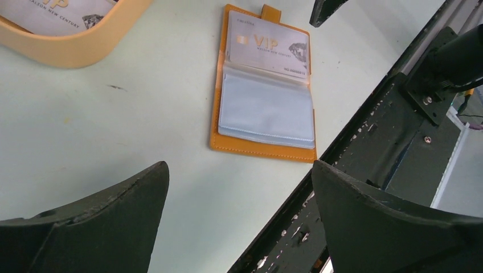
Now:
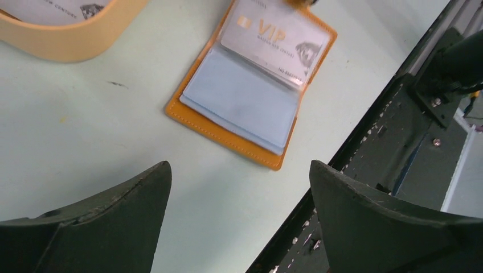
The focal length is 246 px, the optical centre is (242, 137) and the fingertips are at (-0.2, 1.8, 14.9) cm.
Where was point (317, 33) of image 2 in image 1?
[299, 35]
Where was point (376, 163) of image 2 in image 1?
[366, 160]
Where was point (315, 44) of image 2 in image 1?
[301, 43]
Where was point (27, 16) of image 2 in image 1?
[34, 27]
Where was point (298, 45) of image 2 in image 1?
[289, 47]
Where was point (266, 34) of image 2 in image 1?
[263, 45]
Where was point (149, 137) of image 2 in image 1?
[149, 135]
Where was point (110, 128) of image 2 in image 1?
[111, 128]
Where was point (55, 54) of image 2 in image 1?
[59, 61]
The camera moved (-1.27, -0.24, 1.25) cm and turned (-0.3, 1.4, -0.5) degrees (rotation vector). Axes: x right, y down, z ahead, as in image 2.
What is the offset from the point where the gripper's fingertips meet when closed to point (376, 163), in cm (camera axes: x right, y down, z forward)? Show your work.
In image 1: (366, 160)
Lens distortion: small
Corrected for the turn = (366, 160) rotated by (0.3, -1.4, 0.5) degrees = (358, 159)
Parallax in x = 358 - 376 = -18 px
Pixels from centre = 358 - 242 = 116 px
Depth = (focal length * move right - pixels from centre * move ahead) / parallax = (246 * (-1.27) - 116 * 1.25) / (-18) = (-312.42 - 145) / (-18) = -457.42 / (-18) = 25.4 cm
Right of the camera = (x - centre x) * depth / focal length = (376 - 242) * 25.4 / 246 = 13.8 cm
Down from the camera = (y - centre y) * depth / focal length = (163 - 137) * 25.4 / 246 = 2.7 cm
From the fingertips = (right, down, depth) - fingertips = (13.8, 2.7, 25.4) - (-0.2, 1.8, 14.9) = (14.0, 0.9, 10.5) cm
Between the fingers? no
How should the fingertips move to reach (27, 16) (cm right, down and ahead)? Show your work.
In image 1: (34, 27)
Lens distortion: small
Corrected for the turn = (34, 27) rotated by (0.3, -1.4, 0.5) degrees = (24, 21)
Parallax in y = 21 - 16 = 5 px, too small to triangulate
Depth by eye: about 16.2 cm
Right of the camera: about -14.4 cm
Down from the camera: about -8.1 cm
From the fingertips = (right, down, depth) - fingertips = (-14.4, -8.1, 16.2) - (-0.2, 1.8, 14.9) = (-14.2, -9.9, 1.3) cm
Between the fingers? no
